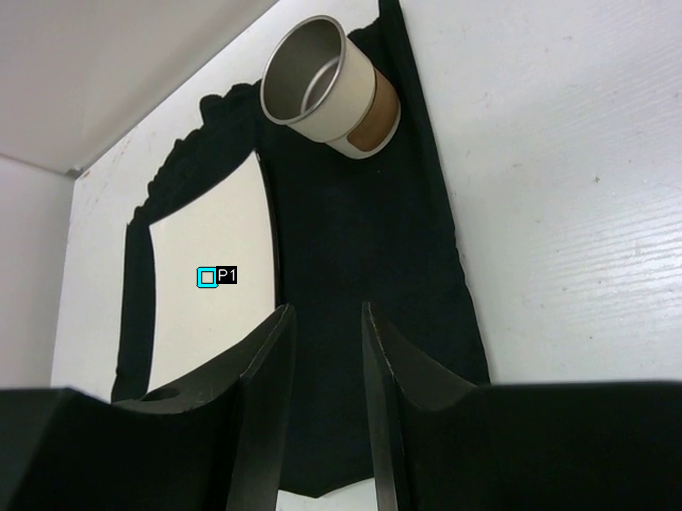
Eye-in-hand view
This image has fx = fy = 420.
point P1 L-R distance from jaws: 12.7cm left
